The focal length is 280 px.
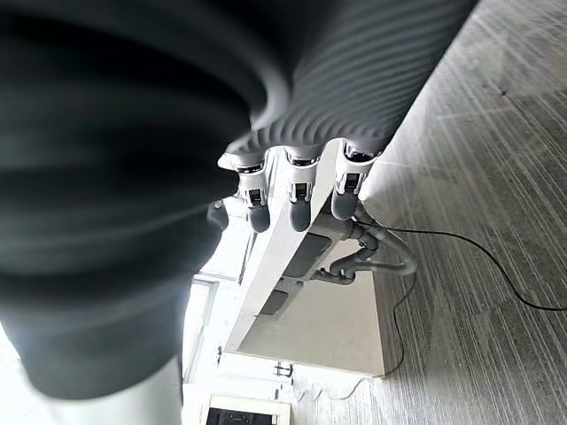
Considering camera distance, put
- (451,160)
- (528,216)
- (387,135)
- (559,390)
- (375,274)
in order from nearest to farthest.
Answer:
(387,135) → (559,390) → (528,216) → (451,160) → (375,274)

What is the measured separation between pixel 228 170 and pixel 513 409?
98.0cm

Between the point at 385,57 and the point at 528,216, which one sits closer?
the point at 385,57

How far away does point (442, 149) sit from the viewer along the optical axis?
1192mm

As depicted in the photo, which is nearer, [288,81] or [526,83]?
[288,81]

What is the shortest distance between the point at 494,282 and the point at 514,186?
29.2 centimetres

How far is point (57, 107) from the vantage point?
4.3cm

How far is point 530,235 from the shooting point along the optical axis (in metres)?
0.76

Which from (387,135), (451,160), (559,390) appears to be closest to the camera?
(387,135)

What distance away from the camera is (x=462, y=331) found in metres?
0.88

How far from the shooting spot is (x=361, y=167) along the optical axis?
14.0cm

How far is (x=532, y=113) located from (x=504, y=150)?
0.392 ft

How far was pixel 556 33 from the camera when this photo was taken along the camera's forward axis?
0.81m

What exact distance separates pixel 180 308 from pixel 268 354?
116.5 cm

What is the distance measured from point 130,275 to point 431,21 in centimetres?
8.4

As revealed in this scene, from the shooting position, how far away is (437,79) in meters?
1.36

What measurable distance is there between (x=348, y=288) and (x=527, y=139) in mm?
827

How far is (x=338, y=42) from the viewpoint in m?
0.06

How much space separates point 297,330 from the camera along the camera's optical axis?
117.7 centimetres

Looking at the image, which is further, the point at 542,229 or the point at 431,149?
the point at 431,149

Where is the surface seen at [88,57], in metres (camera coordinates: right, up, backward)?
(-0.027, 0.025, -0.042)

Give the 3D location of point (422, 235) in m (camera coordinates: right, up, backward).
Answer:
(0.636, -0.040, -1.179)

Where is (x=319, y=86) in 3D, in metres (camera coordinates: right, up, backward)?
(0.013, 0.037, -0.074)
